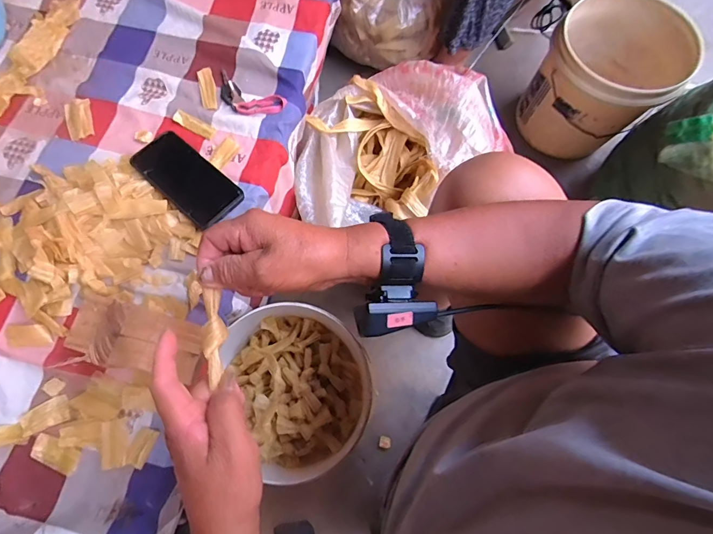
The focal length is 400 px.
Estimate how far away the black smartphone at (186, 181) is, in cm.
56.2
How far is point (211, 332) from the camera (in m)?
0.329
